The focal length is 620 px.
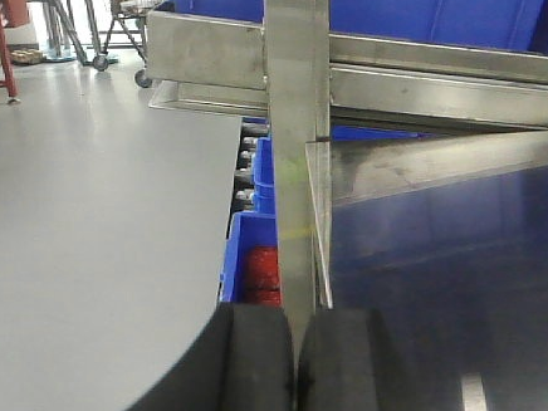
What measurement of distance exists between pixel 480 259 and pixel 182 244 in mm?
1559

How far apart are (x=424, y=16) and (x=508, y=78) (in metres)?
0.14

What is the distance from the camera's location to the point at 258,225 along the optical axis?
1161 millimetres

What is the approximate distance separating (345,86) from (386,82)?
0.139 ft

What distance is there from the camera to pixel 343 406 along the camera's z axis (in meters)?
0.08

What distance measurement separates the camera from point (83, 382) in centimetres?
131.8

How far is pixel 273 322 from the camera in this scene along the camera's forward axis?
4.17 inches

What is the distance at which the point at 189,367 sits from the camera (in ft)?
0.30

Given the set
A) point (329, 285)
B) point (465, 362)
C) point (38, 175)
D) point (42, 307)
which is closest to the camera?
point (465, 362)

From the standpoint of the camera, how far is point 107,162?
2618 millimetres

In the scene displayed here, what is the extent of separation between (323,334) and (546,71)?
662 mm

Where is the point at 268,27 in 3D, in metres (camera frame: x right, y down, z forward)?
(-0.005, -0.173, 0.604)

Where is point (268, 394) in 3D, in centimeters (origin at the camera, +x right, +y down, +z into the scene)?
(-0.1, 2.7, 8.7)

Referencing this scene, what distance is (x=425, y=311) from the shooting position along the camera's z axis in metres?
0.35

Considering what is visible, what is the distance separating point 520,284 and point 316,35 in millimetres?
336

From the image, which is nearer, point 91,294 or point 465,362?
point 465,362

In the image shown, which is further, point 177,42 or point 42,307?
point 42,307

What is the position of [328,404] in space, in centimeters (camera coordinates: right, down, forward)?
(0.7, 2.7, 8.3)

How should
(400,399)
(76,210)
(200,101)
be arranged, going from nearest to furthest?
(400,399), (200,101), (76,210)

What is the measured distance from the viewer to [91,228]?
2.03 m

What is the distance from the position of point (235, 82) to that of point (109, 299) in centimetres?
109.0

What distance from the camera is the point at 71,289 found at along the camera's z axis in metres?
1.68

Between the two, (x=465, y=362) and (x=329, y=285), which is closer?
(x=465, y=362)
